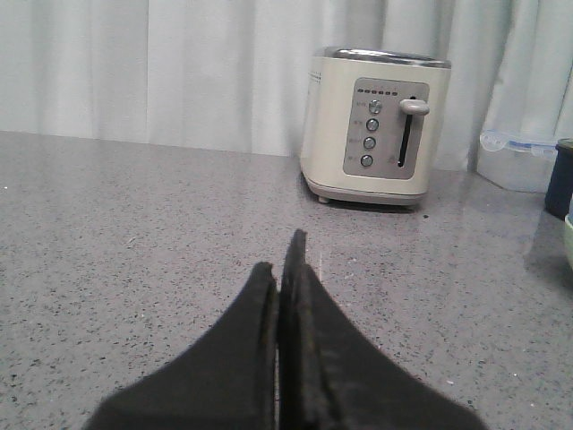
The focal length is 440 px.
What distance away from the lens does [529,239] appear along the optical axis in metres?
0.486

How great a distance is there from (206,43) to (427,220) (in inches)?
17.61

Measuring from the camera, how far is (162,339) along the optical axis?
0.873 ft

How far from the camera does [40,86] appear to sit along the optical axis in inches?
28.58

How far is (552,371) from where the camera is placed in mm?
270

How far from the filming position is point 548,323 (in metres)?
0.322

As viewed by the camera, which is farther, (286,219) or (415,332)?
(286,219)

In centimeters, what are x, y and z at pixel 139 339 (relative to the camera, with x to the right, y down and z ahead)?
(-8.8, 8.6, 26.4)

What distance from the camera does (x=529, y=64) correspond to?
745mm

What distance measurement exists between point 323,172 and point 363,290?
0.660ft

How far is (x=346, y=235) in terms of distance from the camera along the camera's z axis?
1.469ft

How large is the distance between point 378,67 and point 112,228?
1.032 ft

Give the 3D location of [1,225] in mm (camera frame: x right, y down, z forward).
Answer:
(-258, 27, 399)

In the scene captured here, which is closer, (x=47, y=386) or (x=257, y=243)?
(x=47, y=386)

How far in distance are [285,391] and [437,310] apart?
26.4cm

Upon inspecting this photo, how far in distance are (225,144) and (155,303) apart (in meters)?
0.492

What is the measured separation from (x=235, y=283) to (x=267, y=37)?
0.495 meters

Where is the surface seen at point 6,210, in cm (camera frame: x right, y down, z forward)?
(-27.4, 1.5, 43.2)

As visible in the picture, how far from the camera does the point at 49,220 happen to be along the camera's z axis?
41.7 centimetres

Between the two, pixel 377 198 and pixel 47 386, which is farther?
pixel 377 198

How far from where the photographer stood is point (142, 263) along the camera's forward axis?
353 millimetres

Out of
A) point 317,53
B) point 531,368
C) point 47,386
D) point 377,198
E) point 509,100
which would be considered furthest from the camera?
point 509,100

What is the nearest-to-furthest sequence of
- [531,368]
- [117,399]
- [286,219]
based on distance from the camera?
[117,399]
[531,368]
[286,219]
